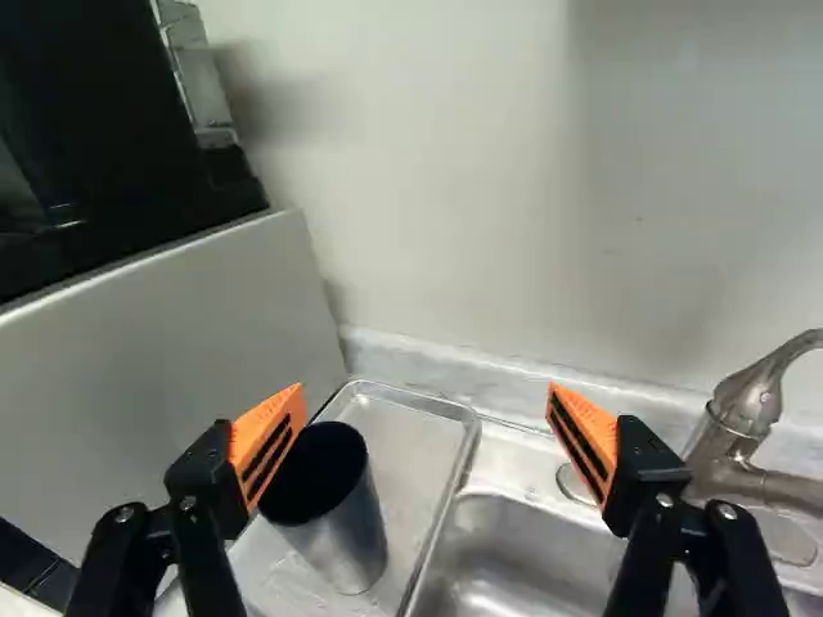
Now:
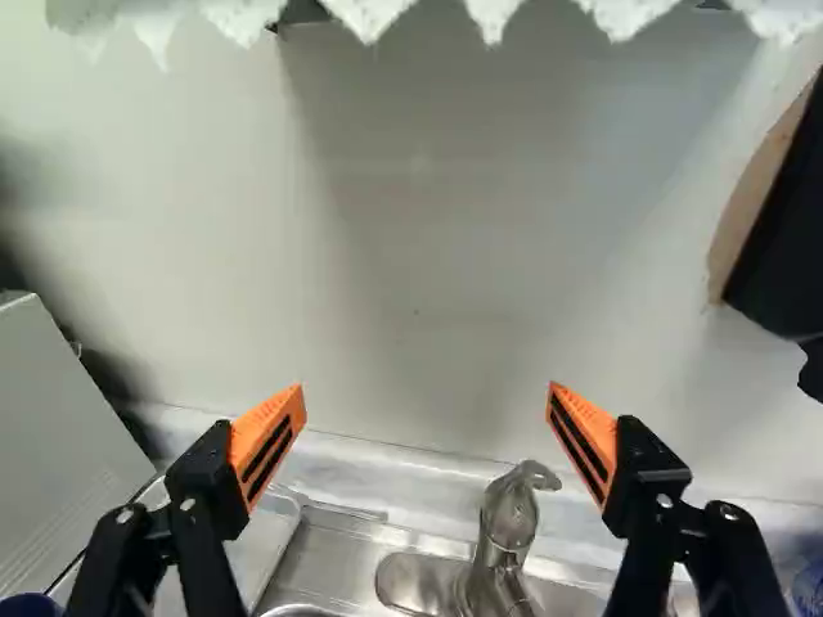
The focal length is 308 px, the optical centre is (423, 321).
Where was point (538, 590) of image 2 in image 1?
hidden
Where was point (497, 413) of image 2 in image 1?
[699, 331]
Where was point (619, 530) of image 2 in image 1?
on the gripper
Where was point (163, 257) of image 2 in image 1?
[393, 181]
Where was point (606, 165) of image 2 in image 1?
out of view
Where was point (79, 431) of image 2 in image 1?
[314, 327]
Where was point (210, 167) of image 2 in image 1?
[465, 87]
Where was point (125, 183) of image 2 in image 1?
[378, 111]
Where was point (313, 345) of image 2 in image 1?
[513, 260]
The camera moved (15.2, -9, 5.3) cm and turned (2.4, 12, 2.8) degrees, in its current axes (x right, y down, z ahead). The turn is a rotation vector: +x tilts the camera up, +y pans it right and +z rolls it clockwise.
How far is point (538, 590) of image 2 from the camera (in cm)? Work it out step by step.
Match in image 1: hidden, so can't triangulate
Depth: about 34.5 cm
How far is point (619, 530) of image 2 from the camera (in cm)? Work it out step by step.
Match in image 1: it moves with the camera, so can't triangulate
Depth: about 11.2 cm
